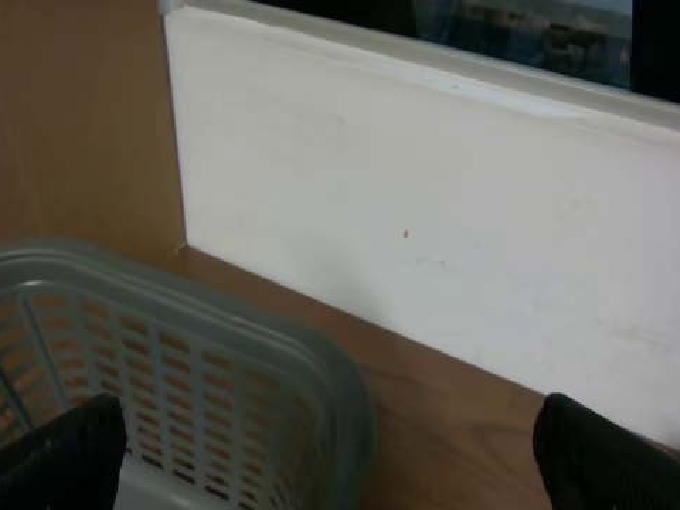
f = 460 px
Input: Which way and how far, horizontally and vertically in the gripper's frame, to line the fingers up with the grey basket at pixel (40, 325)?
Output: left by 21.8 cm / down by 12.7 cm
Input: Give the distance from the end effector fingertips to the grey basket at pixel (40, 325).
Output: 33.2 cm
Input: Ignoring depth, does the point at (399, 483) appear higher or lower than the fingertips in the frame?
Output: lower
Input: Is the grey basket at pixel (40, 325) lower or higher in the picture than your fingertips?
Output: higher
